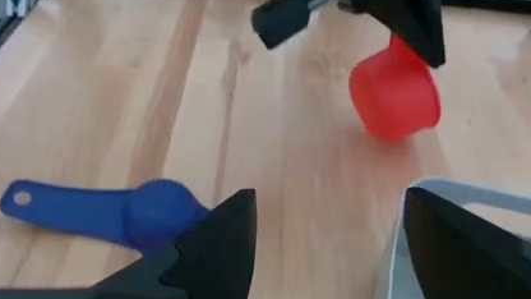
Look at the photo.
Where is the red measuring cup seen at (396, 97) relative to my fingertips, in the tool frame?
2.7 inches right / 1.1 inches down / 8.2 inches forward

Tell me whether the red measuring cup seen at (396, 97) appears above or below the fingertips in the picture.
above

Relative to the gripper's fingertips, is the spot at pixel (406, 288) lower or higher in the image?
lower

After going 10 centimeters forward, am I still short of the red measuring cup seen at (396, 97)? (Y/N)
Y

